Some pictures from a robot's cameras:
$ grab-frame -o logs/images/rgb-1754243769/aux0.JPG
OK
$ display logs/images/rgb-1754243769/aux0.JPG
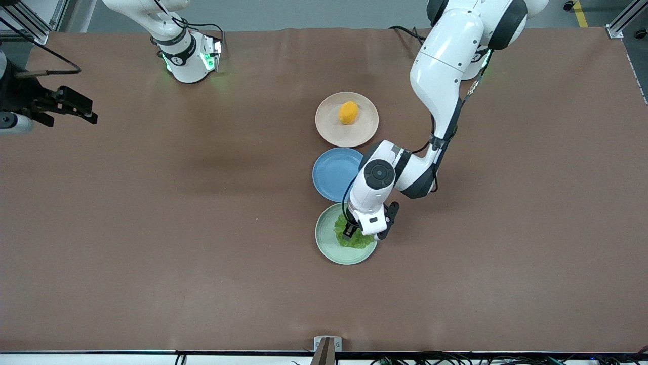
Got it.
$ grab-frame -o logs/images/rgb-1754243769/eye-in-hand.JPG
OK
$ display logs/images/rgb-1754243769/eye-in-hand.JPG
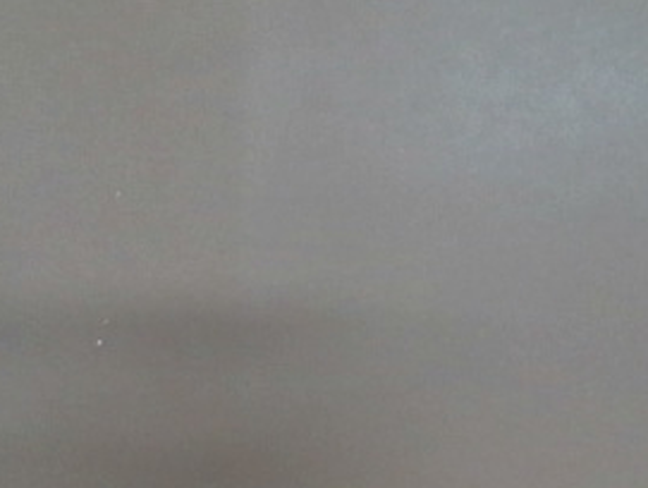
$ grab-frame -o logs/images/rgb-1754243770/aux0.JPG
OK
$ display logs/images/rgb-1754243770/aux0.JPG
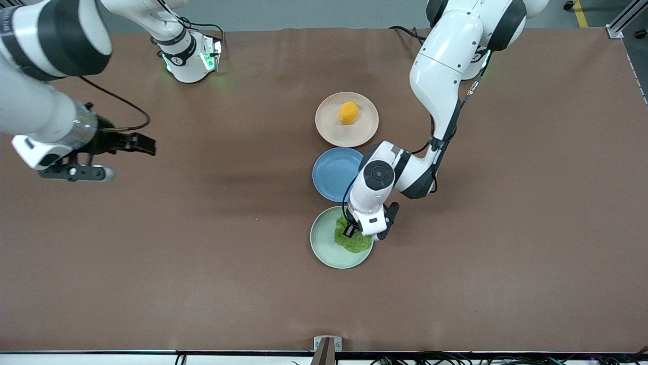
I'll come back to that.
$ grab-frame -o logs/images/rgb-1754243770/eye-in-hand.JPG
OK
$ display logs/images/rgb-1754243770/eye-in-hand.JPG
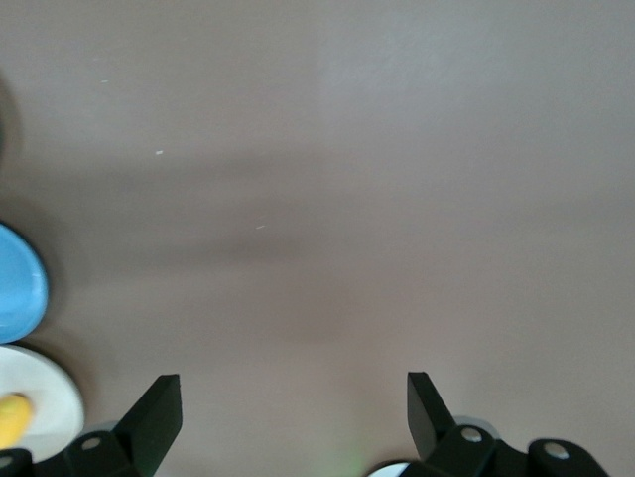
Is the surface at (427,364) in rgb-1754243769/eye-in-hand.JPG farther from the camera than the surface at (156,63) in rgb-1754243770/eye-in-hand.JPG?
yes
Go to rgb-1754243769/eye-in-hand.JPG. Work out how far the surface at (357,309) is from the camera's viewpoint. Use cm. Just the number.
59.8
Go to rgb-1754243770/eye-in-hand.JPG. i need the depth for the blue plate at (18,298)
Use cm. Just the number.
54.9
